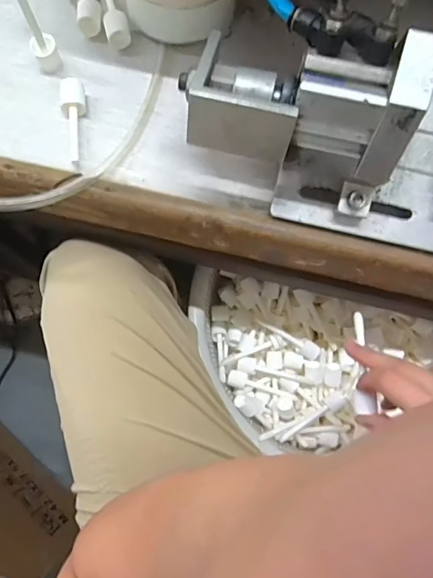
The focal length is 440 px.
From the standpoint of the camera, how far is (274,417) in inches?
19.62

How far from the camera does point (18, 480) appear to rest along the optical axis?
0.806 metres

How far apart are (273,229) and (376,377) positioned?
128mm

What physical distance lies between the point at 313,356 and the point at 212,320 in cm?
12.4

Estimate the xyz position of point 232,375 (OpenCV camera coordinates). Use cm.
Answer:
(1.8, 9.7, 49.0)

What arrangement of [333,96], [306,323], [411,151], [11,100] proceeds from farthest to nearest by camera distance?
[306,323], [11,100], [411,151], [333,96]

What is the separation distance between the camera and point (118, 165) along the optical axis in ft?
1.080

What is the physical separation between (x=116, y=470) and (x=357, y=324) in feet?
0.764

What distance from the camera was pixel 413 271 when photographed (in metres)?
0.321

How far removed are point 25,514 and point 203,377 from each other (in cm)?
54.5

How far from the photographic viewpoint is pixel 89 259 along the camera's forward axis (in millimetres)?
366

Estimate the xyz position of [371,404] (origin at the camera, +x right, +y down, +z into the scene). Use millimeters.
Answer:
(120, 90, 345)

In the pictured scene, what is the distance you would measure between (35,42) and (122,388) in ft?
0.899

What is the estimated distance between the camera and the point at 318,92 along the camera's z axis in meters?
0.238

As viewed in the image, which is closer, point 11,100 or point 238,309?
point 11,100

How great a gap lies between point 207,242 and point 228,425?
0.170 m

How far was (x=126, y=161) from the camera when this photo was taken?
0.332 metres

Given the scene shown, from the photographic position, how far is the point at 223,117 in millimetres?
251

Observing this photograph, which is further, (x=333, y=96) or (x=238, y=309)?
(x=238, y=309)

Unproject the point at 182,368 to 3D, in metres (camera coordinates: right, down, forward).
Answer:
(-0.030, 0.070, 0.383)

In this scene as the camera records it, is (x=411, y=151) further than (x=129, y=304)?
No

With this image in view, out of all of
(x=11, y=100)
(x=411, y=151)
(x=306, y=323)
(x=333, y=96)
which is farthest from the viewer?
(x=306, y=323)

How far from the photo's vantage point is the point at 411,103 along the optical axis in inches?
9.20
